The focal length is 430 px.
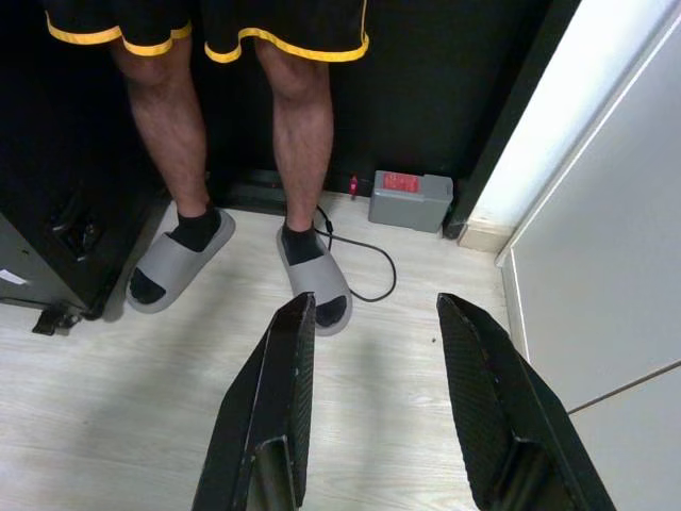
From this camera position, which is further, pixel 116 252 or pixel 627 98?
pixel 116 252

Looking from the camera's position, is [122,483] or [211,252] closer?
[122,483]

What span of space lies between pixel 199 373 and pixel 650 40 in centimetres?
88.2

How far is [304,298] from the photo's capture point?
0.346 feet

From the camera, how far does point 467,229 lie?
971mm

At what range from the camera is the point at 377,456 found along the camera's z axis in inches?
29.01

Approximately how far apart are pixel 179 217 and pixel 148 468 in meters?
0.444

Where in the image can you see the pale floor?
[128,405]

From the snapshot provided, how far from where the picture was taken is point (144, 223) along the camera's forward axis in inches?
34.73

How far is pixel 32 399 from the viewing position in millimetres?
748

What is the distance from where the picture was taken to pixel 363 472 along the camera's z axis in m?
0.720

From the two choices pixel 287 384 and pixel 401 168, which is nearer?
pixel 287 384

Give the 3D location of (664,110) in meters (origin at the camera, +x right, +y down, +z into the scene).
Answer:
(0.412, -0.181, 0.554)

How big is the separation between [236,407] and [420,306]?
871 millimetres

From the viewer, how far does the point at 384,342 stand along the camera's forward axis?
864 millimetres

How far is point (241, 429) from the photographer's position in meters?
0.069

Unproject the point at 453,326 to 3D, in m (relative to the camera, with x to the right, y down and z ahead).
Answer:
(0.026, 0.017, 0.100)

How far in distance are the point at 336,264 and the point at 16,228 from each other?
21.34 inches
